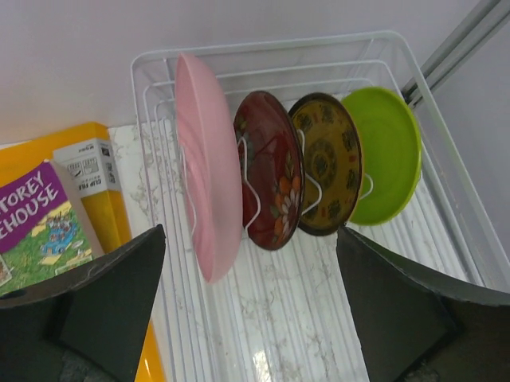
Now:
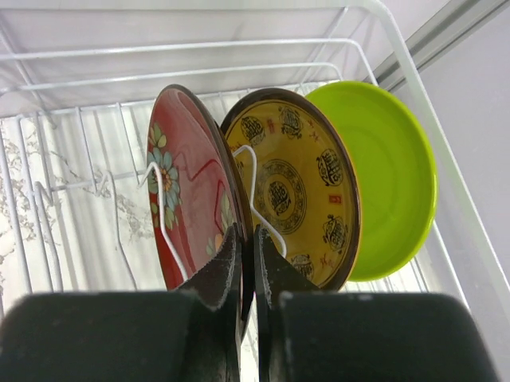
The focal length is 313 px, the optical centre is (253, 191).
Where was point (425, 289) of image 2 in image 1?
[448, 254]
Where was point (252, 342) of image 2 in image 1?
[301, 271]
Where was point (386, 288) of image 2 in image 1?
[412, 248]
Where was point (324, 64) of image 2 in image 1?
[361, 79]
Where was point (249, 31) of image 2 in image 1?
[303, 59]
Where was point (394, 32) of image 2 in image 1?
[407, 53]
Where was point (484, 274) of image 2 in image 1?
[503, 243]
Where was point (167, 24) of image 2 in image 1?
[252, 59]
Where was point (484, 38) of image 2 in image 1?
[488, 52]
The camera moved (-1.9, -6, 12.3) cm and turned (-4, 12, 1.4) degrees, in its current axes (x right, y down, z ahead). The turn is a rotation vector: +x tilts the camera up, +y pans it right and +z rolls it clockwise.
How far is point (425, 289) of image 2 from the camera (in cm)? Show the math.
Match in image 1: (448, 254)
Lens distortion: small
Corrected for the turn = (448, 254) rotated by (4, -12, -1.4) degrees = (366, 223)
Parallax in y = 223 - 289 = -66 px
Pixels from centre = 223 - 191 = 32 px
Depth = (focal length * move down - pixels from centre * move ahead) / parallax = (313 * (-6) - 32 * 12.3) / (-66) = (-1878 - 393.6) / (-66) = -2271.6 / (-66) = 34.4 cm
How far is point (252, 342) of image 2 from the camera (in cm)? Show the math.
Match in image 1: (301, 271)
Lens distortion: small
Corrected for the turn = (301, 271) rotated by (4, -12, -1.4) degrees = (236, 247)
Parallax in y = 247 - 342 = -95 px
Pixels from centre = 247 - 191 = 56 px
Depth = (focal length * move down - pixels from centre * move ahead) / parallax = (313 * (-6) - 56 * 12.3) / (-95) = (-1878 - 688.8) / (-95) = -2566.8 / (-95) = 27.0 cm
